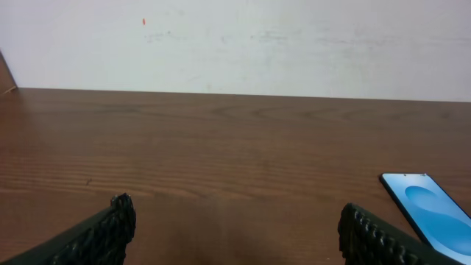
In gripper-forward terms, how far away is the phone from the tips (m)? 0.141
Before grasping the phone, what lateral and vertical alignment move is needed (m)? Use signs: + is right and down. [0.245, 0.150]
